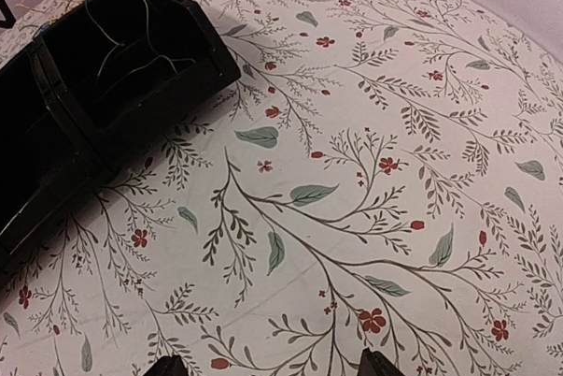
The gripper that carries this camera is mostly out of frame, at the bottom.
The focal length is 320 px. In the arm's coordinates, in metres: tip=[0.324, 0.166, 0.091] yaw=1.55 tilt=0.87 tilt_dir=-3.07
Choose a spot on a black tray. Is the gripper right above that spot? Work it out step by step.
Black tray: pixel (166, 88)
Spot straight below the gripper: (286, 357)
Offset right in the image: about -0.074 m
Offset up in the image: about 0.173 m
Image right, in the arm's axes = (cos(yaw), sin(yaw)) = (cos(1.55), sin(1.55)) = (0.021, 1.000)
Image up, in the arm's axes = (-sin(yaw), cos(yaw)) = (-1.000, 0.021)
Move = offset right * image right + offset up * image up = -0.074 * (0.021, 1.000) + 0.173 * (-1.000, 0.021) = (-0.175, -0.070) m
New position = tip + move = (0.324, 0.166) + (-0.175, -0.070) = (0.149, 0.096) m
Distance to move = sqrt((-0.175)^2 + (-0.070)^2) = 0.188 m
Lined up (within 0.02 m)? 0.188 >= 0.02, so no
